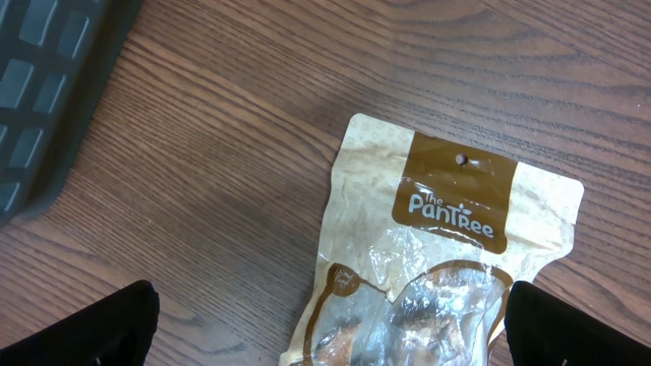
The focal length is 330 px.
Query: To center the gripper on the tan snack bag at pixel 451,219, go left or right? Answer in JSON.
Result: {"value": "right"}
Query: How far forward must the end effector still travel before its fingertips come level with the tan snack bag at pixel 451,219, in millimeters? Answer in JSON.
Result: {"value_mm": 98}
